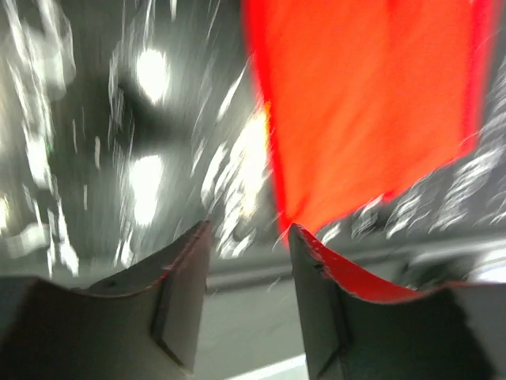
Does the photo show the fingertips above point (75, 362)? Yes.
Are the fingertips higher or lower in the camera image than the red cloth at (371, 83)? In the camera image, the fingertips appear lower than the red cloth at (371, 83).
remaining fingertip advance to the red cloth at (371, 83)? Around 16.0 centimetres forward.
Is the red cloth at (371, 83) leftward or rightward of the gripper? right
